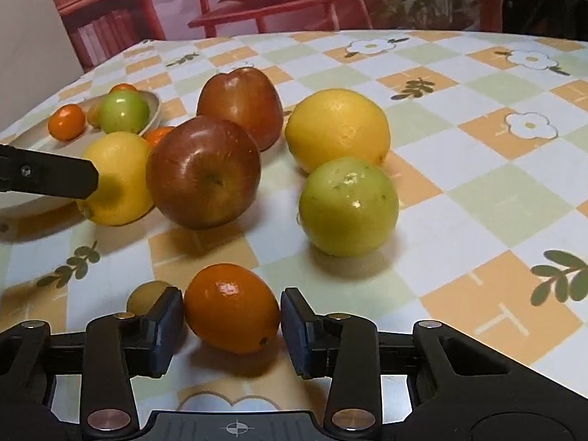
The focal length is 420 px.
If the small yellow fruit at pixel [122, 199] were nudged slightly leftward in the image, would it get farther sideways from the green fruit at pixel [348, 206]?
Answer:
yes
To push the green fruit at pixel [348, 206] toward the small yellow fruit at pixel [122, 199], should I put my hand on the left or right side of the green fruit at pixel [348, 206], as seen from the camera?
Answer:
right
Ignoring the half of the frame that the brown fruit at pixel [202, 171] is in, which half remains to look at, right or left?
Answer:
right
